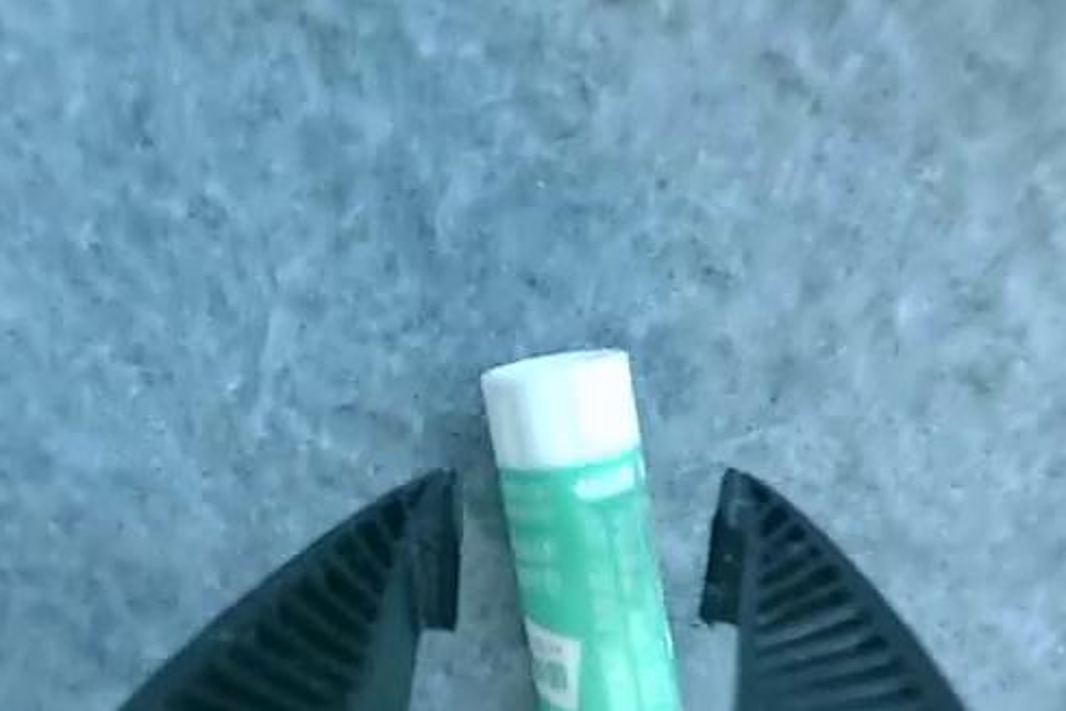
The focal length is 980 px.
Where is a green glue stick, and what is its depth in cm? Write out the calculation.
Location: (584, 592)
Edges: (522, 610), (661, 587)
Apparent size = √((661 - 522)² + (610 - 587)²) = 141 px
True size ≈ 1.9 cm
Distance = focal length × true size / apparent size = 980 × 1.9 / 141 = 13.2 cm
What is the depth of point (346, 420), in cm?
14.5
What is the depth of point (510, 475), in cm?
13.0
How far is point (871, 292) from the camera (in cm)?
15.0
